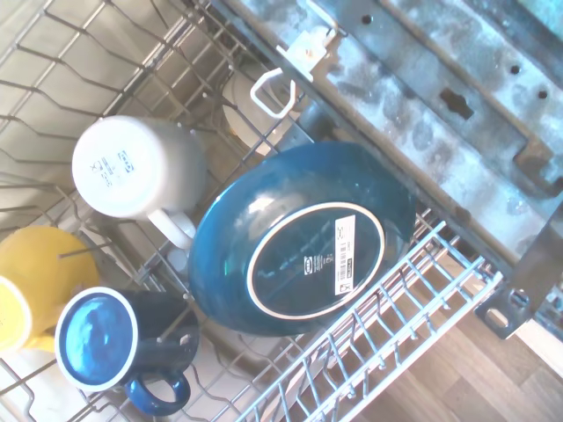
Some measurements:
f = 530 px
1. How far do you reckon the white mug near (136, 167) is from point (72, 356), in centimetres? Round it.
17 cm.
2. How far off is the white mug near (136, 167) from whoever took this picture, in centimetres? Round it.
44 cm.
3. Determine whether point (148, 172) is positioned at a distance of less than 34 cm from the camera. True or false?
False.
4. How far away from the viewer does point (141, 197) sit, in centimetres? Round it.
45 cm.
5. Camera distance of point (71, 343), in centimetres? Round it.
45 cm.
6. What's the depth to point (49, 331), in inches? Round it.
19 in.
